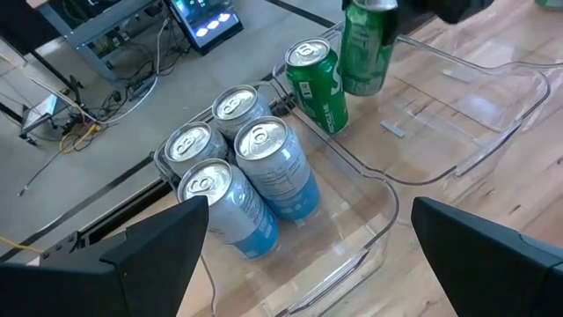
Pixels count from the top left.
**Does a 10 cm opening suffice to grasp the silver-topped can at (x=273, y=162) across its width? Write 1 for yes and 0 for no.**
1

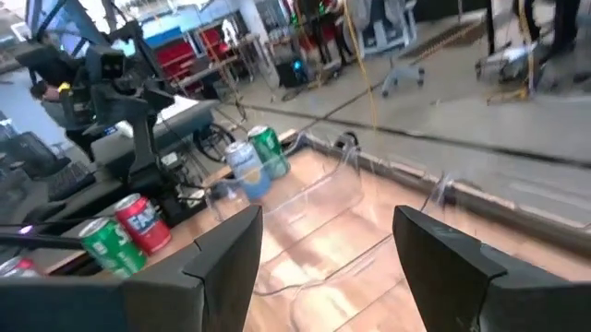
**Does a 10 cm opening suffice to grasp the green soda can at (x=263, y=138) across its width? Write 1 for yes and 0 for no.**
1

